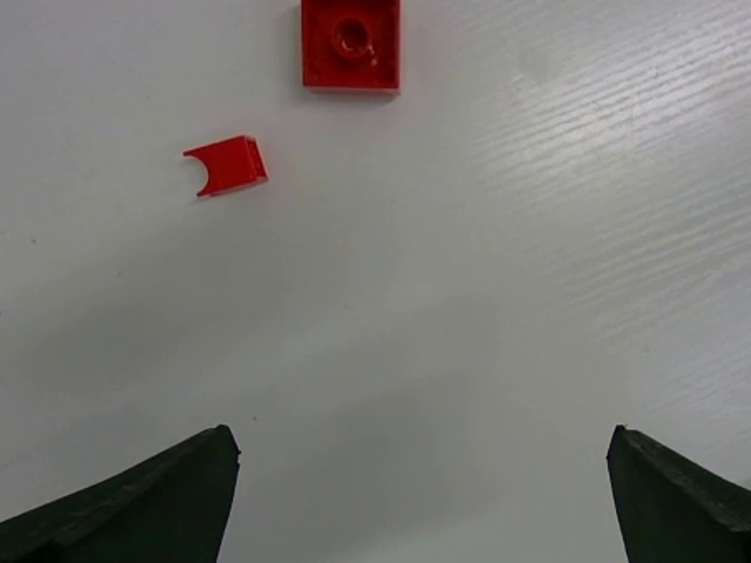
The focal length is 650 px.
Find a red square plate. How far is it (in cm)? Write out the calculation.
Pixel: (348, 17)
Opposite edges: (302, 35), (398, 35)
Apparent span = 398 - 302 = 96 px
Real span: about 3.2 cm
Depth = focal length * real span / apparent span = 650 * 3.2 / 96 = 21.7 cm
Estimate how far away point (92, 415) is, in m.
0.261
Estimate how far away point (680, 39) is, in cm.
23.3
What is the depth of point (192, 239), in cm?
24.5
